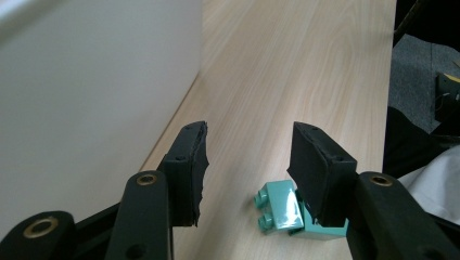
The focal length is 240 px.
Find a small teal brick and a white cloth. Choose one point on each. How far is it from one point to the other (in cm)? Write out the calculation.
Small teal brick: at (275, 199), depth ≈ 15.7 cm
White cloth: at (432, 182), depth ≈ 23.8 cm
Gap in the image plane ≈ 17.6 cm
Depth gap = 23.8 - 15.7 = 8.1 cm
Distance = sqrt(gap in the image plane^2 + depth gap^2) = sqrt(17.6^2 + 8.1^2) = 19.4 cm
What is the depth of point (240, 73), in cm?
25.3
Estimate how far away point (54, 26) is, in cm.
6.7
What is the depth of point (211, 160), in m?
0.200
